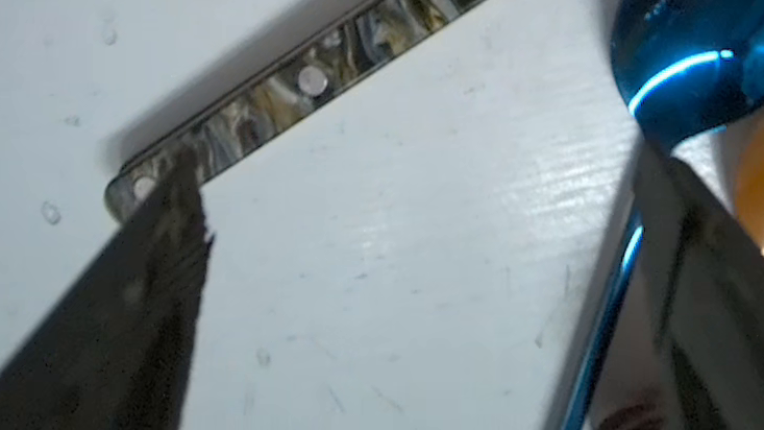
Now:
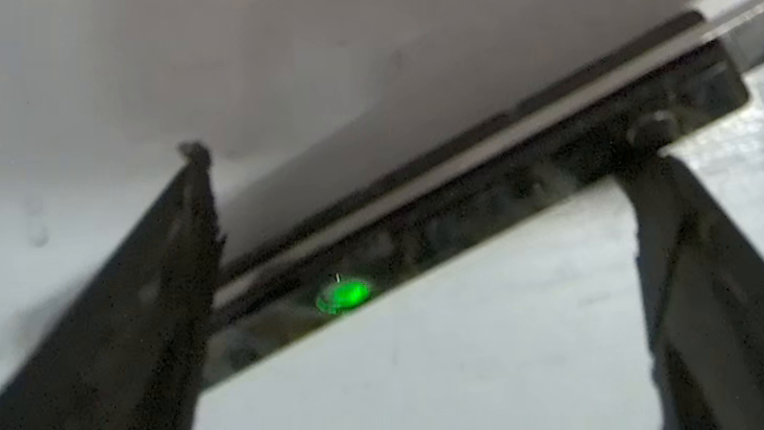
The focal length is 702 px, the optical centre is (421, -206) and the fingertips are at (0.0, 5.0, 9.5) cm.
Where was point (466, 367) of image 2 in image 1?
[392, 136]
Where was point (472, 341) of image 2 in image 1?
[396, 117]
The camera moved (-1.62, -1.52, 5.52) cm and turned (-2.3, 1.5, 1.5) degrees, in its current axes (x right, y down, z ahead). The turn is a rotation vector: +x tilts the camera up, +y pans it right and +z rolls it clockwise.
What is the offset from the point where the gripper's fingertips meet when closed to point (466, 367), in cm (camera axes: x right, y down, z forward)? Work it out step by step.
Same point in image 1: (392, 136)
Lens distortion: small
Corrected for the turn = (392, 136) rotated by (2.3, -1.5, -1.5) degrees = (383, 103)
Disparity in y = 103 − 367 = -264 px
Pixels from centre = 103 − (-206) = 309 px
Depth = (focal length × move down − pixels from centre × move ahead) / disparity = (702 × (-1.52) − 309 × 5.52) / (-264) = (-1067.04 − 1705.68) / (-264) = -2772.72 / (-264) = 10.5 cm
Right of the camera ≈ 0.7 cm
Down from the camera ≈ 8.0 cm
Offset = (right, down, depth) − fingertips = (0.7, 8.0, 10.5) − (0.0, 5.0, 9.5) = (0.7, 3.0, 1.0) cm
Between the fingers? no
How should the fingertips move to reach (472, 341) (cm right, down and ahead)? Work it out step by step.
Same point in image 1: (396, 117)
Lens distortion: small
Corrected for the turn = (396, 117) rotated by (2.3, -1.5, -1.5) degrees = (386, 85)
Disparity in y = 85 − 341 = -256 px
Pixels from centre = 85 − (-206) = 291 px
Depth = (focal length × move down − pixels from centre × move ahead) / disparity = (702 × (-1.52) − 291 × 5.52) / (-256) = (-1067.04 − 1606.32) / (-256) = -2673.36 / (-256) = 10.4 cm
Right of the camera ≈ 0.8 cm
Down from the camera ≈ 7.6 cm
Offset = (right, down, depth) − fingertips = (0.8, 7.6, 10.4) − (0.0, 5.0, 9.5) = (0.8, 2.6, 0.9) cm
Between the fingers? no
